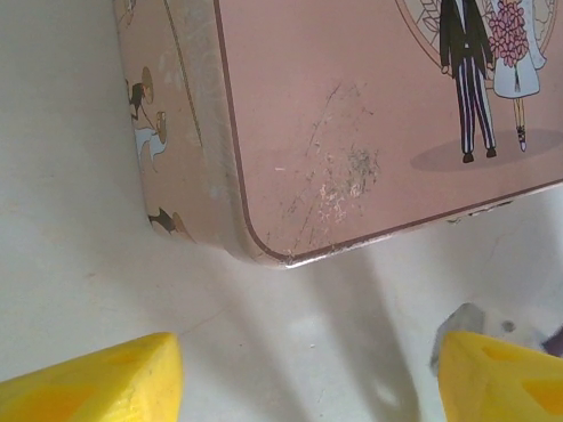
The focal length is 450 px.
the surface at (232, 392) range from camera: 205 mm
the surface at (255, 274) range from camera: 210 mm
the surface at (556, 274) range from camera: 361 mm
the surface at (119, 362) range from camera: 81 mm
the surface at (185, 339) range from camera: 193 mm
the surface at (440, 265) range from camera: 280 mm
